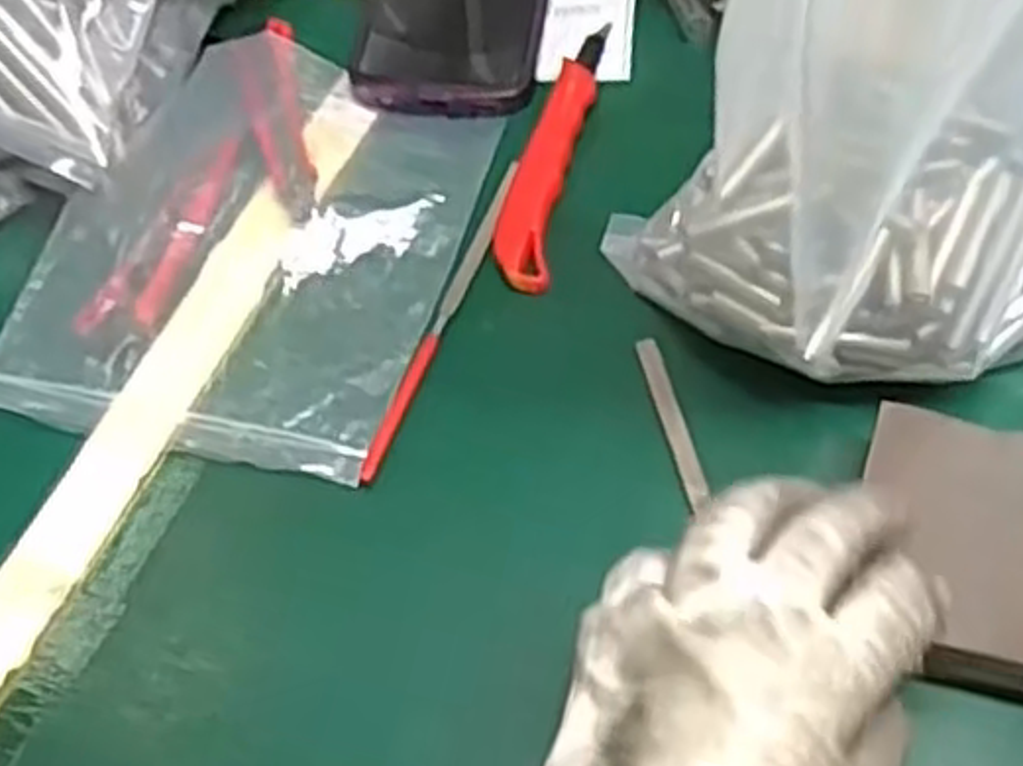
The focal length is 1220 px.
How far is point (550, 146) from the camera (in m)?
0.492
